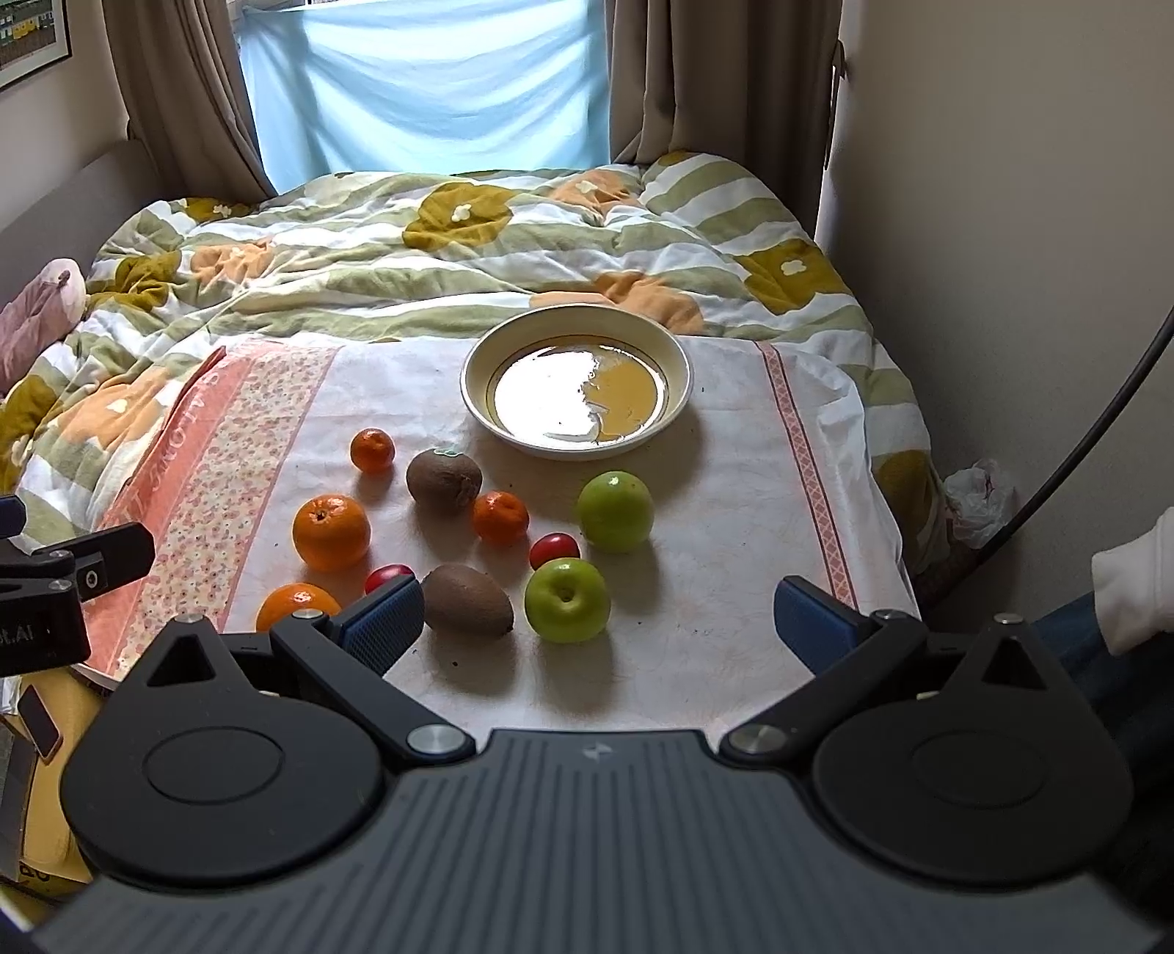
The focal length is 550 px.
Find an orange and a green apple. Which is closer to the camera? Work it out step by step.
Orange: at (332, 528), depth ≈ 34.9 cm
Green apple: at (569, 604), depth ≈ 31.3 cm
Comparison: 31.3 < 34.9
Closer to the camera: green apple
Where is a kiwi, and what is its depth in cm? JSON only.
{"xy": [462, 601], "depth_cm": 32.3}
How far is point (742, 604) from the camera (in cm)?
35.8
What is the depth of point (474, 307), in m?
0.890
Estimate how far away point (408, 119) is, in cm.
140.5
